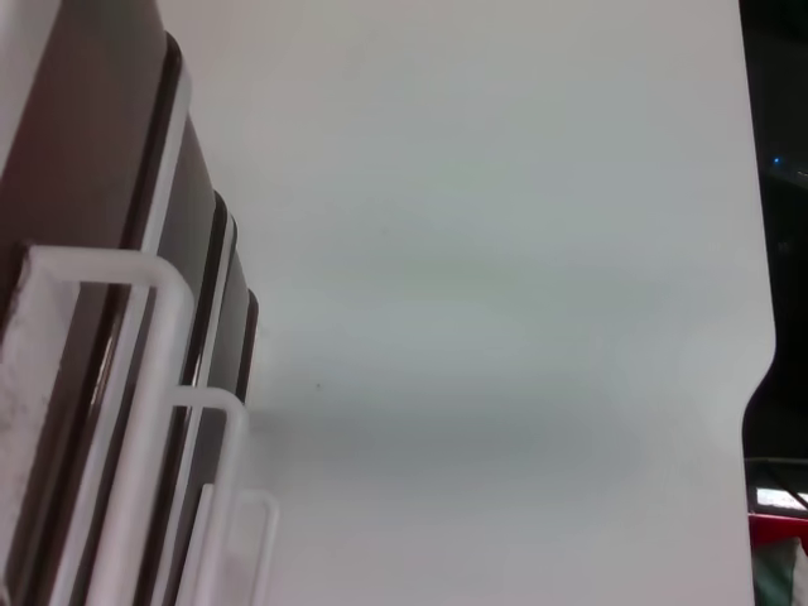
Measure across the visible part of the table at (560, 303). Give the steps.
Physical span ~ 30.0 cm
Edges: (260, 303), (770, 303)
Apparent span = 770 - 260 = 510 px
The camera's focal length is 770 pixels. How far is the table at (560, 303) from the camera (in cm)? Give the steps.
Depth = focal length * physical span / apparent span = 770 * 30.0 / 510 = 45.3 cm
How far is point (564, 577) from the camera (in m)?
0.390
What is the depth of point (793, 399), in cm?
126.3
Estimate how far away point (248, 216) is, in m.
0.459
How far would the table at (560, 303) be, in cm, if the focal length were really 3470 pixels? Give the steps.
Depth = focal length * physical span / apparent span = 3470 * 30.0 / 510 = 204.1 cm
